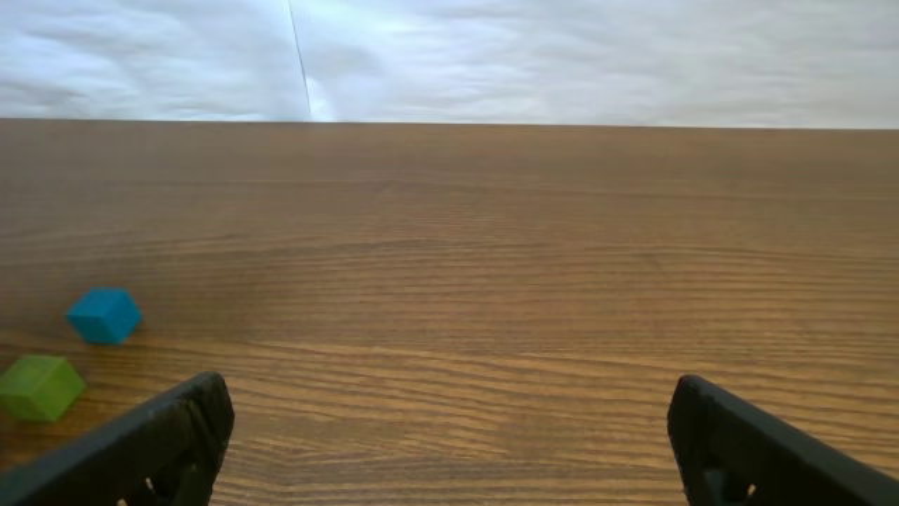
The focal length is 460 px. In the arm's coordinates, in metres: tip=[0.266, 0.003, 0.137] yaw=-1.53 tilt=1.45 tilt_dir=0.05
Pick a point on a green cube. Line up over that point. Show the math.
Green cube: at (42, 384)
Where the gripper would land: below the image
Gap right in the image ≈ -0.228 m
Gap up in the image ≈ 0.096 m
Image right, in the arm's axes = (cos(yaw), sin(yaw)) = (cos(-1.53), sin(-1.53)) = (0.041, -0.999)
Image up, in the arm's axes = (-sin(yaw), cos(yaw)) = (0.999, 0.041)
Move = gap right * image right + gap up * image up = -0.228 * (0.041, -0.999) + 0.096 * (0.999, 0.041) = (0.087, 0.232) m
Goal = tip + move = (0.266, 0.003) + (0.087, 0.232) = (0.353, 0.235) m
Distance to move = sqrt(0.087^2 + 0.232^2) = 0.248 m
Lined up before moving (within 0.02 m)? 0.248 >= 0.02, so no
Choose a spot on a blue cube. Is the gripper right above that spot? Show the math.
Blue cube: at (104, 315)
Where the gripper would land: below the image
Gap right in the image ≈ -0.231 m
Gap up in the image ≈ 0.154 m
Image right, in the arm's axes = (cos(yaw), sin(yaw)) = (cos(-1.53), sin(-1.53)) = (0.041, -0.999)
Image up, in the arm's axes = (-sin(yaw), cos(yaw)) = (0.999, 0.041)
Move = gap right * image right + gap up * image up = -0.231 * (0.041, -0.999) + 0.154 * (0.999, 0.041) = (0.144, 0.237) m
Goal = tip + move = (0.266, 0.003) + (0.144, 0.237) = (0.410, 0.240) m
Distance to move = sqrt(0.144^2 + 0.237^2) = 0.277 m
Lined up (within 0.02 m)? 0.277 >= 0.02, so no
